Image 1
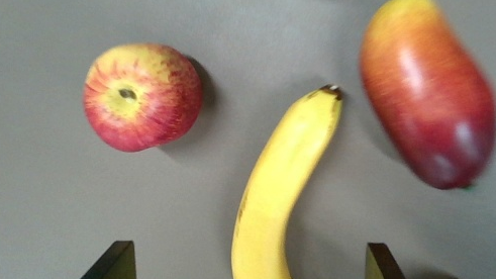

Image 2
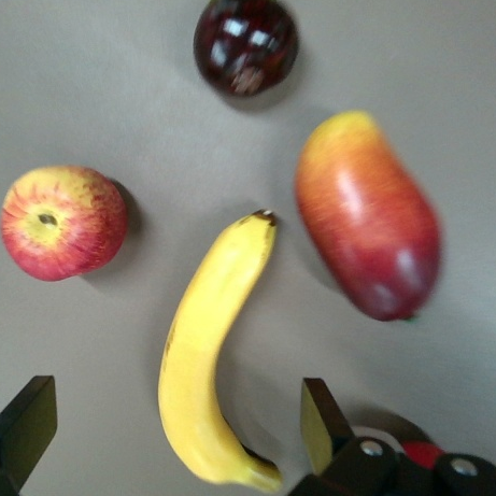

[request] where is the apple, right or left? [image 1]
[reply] Left
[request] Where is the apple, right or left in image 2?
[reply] Left
